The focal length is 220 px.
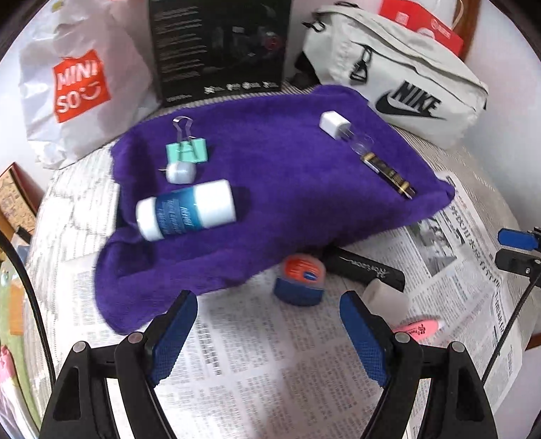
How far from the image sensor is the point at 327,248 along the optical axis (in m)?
0.169

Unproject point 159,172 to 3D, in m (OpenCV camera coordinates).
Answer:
(-0.121, -0.053, 0.212)

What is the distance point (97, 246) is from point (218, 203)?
0.142m

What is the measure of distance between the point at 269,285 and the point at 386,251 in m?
0.116

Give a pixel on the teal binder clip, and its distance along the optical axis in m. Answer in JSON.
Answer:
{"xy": [187, 152], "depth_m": 0.215}

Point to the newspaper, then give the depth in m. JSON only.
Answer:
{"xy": [272, 378], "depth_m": 0.121}

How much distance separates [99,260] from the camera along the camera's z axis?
120 mm

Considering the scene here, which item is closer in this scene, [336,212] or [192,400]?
[192,400]

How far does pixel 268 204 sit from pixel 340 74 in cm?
26.4

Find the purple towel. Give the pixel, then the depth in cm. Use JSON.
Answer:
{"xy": [290, 174], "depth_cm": 22.0}

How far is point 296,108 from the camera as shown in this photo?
0.273 m

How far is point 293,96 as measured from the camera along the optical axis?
0.871 ft

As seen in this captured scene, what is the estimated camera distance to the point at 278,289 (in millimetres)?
142

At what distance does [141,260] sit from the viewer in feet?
0.460

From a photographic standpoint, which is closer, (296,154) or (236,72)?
(296,154)

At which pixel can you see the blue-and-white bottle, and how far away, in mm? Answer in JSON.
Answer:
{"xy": [186, 214], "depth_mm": 150}

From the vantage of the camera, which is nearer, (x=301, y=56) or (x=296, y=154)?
(x=296, y=154)

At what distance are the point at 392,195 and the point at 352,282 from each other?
0.119 metres

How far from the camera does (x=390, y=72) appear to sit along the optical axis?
24.5 cm

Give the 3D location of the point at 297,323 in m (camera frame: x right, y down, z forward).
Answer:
(0.020, 0.076, 0.146)

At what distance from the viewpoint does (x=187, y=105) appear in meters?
0.309
